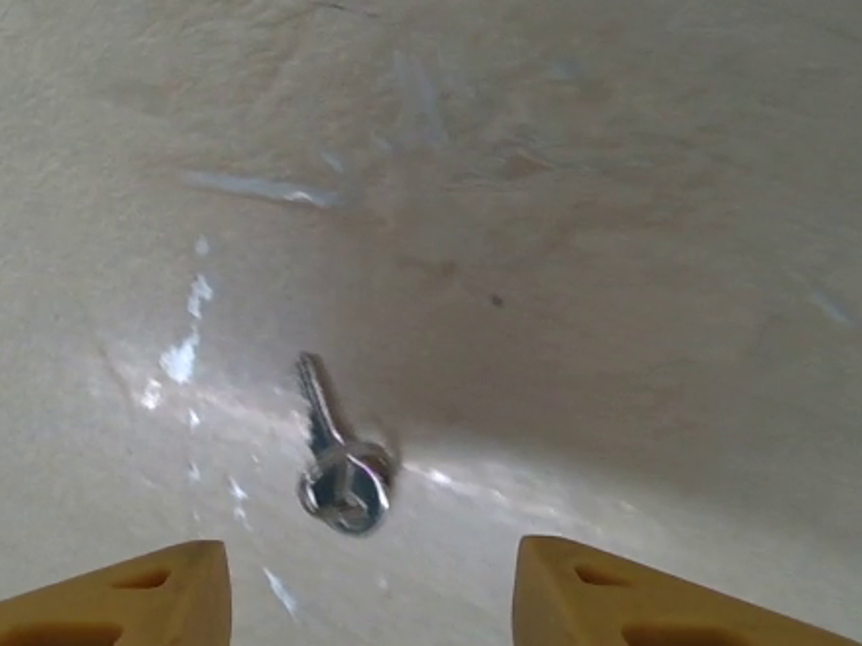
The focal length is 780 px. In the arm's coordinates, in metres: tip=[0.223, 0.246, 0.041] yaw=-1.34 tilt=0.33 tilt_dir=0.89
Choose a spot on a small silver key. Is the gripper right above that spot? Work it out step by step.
Small silver key: at (344, 487)
Where the gripper would land: (416, 467)
Gap right in the picture ≈ -0.011 m
Gap up in the picture ≈ -0.005 m
Picture right, in the arm's axes = (cos(yaw), sin(yaw)) = (cos(-1.34), sin(-1.34)) = (0.229, -0.973)
Picture up, in the arm's axes = (-sin(yaw), cos(yaw)) = (0.973, 0.229)
Move = gap right × picture right + gap up × picture up = -0.011 × (0.229, -0.973) + (-0.005) × (0.973, 0.229) = (-0.007, 0.010) m
Target = tip + move = (0.223, 0.246) + (-0.007, 0.010) = (0.216, 0.256) m
Length of the move = √((-0.007)² + 0.010²) = 0.012 m
Lined up (within 0.02 m)? 0.012 < 0.02, so yes
